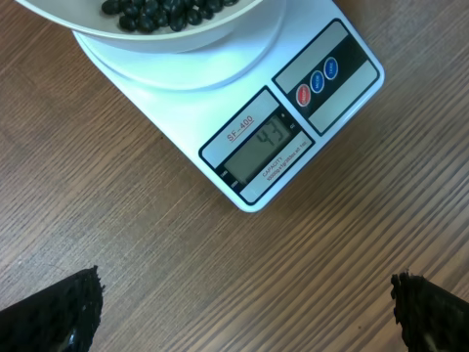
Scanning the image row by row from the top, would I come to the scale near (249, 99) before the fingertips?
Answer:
Yes.
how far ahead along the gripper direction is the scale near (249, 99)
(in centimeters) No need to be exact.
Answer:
Estimated 15 cm.
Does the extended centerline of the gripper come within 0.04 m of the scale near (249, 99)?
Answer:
Yes
